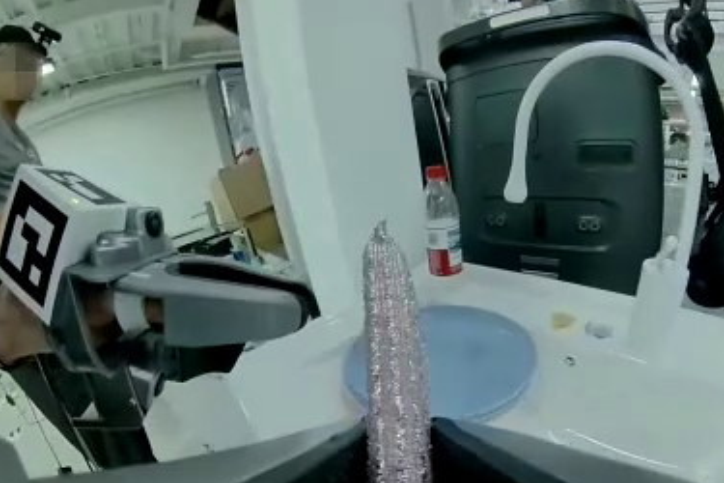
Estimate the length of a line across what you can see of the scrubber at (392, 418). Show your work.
Real size ~ 2.2 cm
Endpoints: (366, 420), (430, 416)
Size in the image = sqrt((430 - 366)**2 + (420 - 416)**2) = 64 px
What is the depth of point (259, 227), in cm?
141.6
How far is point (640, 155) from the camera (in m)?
0.49
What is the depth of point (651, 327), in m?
0.30
